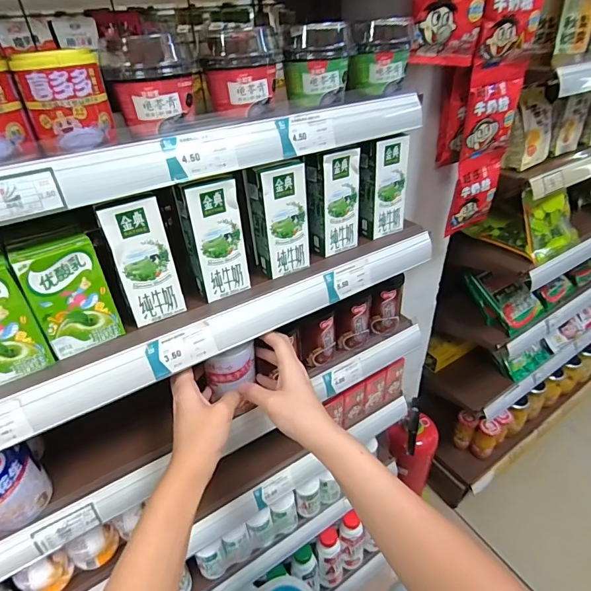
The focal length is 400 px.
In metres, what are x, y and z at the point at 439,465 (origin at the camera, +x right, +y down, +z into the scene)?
(0.425, 0.499, 1.192)

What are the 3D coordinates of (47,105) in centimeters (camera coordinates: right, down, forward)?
(-20.0, -15.4, 32.7)

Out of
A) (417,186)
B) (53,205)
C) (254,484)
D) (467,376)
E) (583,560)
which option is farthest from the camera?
(583,560)

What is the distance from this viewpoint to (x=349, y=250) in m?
0.551

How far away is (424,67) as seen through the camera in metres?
0.627

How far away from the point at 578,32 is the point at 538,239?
356mm

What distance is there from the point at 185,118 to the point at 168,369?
25.2 cm

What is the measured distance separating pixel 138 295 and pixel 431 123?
0.552m

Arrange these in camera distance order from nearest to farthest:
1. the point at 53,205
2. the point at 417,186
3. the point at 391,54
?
1. the point at 53,205
2. the point at 391,54
3. the point at 417,186

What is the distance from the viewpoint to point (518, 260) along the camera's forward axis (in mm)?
820

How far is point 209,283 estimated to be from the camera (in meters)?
0.452

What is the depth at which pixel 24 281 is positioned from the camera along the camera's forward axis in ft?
1.140

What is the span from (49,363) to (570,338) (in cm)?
134.8

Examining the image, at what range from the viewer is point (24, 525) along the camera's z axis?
0.435m

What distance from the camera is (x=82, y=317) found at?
1.280ft

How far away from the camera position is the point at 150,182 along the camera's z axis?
376mm

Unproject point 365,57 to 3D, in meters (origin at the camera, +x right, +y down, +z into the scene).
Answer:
(0.083, -0.284, 0.484)

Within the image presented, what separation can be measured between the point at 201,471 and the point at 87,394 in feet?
0.434

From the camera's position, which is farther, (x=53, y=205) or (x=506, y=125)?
(x=506, y=125)

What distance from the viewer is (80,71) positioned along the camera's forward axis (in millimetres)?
326

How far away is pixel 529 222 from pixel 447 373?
1.553ft

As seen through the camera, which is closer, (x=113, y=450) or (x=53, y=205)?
(x=53, y=205)

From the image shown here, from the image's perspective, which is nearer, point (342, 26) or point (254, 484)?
point (342, 26)
